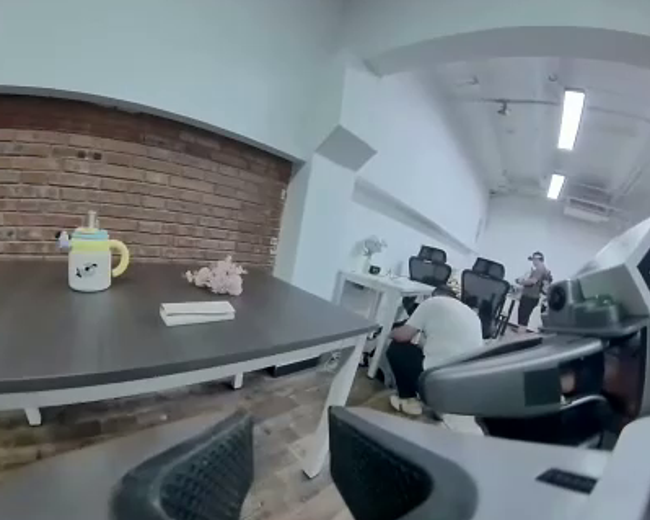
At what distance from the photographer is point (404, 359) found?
1.377 meters

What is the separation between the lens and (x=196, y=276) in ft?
2.375

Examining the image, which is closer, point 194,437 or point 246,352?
point 194,437

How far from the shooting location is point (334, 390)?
0.787m

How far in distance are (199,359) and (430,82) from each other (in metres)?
3.422

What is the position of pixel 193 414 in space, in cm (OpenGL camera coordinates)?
(-64.6, -76.8, -96.6)

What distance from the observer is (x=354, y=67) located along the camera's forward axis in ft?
4.270

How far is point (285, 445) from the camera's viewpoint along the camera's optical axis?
959 mm

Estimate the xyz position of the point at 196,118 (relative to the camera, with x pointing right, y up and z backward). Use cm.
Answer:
(-55.0, 65.2, -94.6)

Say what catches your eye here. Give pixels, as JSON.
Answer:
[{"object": "glasses case", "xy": [197, 310]}]

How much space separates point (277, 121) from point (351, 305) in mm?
1626

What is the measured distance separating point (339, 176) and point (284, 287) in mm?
927

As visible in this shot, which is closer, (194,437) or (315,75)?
(194,437)

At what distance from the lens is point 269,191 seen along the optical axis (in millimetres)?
1446

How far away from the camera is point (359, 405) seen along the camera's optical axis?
4.660 ft

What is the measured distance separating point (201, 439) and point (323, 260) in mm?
1563

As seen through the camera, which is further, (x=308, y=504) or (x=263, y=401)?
(x=263, y=401)

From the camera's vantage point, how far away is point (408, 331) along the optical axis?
144.6 cm
